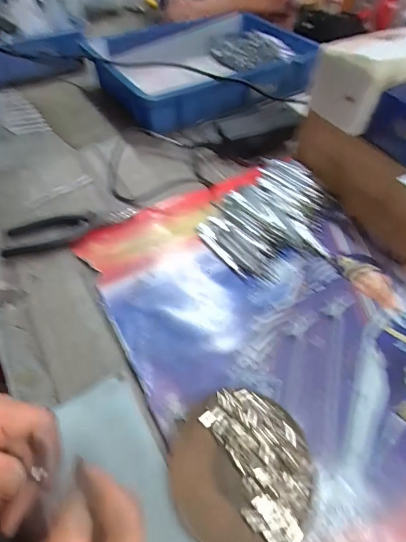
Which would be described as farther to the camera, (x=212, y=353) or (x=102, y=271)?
(x=102, y=271)

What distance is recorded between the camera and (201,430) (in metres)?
0.276

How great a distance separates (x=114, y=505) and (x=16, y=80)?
0.727m

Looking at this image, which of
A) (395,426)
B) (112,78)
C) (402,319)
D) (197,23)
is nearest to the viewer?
(395,426)

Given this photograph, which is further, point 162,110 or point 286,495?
point 162,110

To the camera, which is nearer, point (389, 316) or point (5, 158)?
point (389, 316)

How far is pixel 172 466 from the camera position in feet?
0.857

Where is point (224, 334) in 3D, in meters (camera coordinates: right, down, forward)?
(0.023, 0.070, 0.340)

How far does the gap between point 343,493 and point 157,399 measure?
0.576ft

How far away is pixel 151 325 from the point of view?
1.123 feet

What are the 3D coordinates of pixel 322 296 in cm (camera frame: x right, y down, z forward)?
(14.5, 3.1, 37.8)

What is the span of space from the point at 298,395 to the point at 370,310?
0.470ft

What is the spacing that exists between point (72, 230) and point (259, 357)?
280 millimetres

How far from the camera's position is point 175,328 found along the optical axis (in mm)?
343

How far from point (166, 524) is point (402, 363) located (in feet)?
0.908

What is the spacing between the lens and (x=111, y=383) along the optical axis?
0.301 m

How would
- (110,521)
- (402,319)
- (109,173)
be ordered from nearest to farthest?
(110,521) < (402,319) < (109,173)

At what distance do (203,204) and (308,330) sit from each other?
0.733ft

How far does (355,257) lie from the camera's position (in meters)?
0.417

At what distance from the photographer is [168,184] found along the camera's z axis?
44.3 cm

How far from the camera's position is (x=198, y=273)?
389 mm

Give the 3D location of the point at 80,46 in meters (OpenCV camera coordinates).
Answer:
(-0.230, -0.421, 0.587)

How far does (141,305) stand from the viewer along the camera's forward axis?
35.5 cm
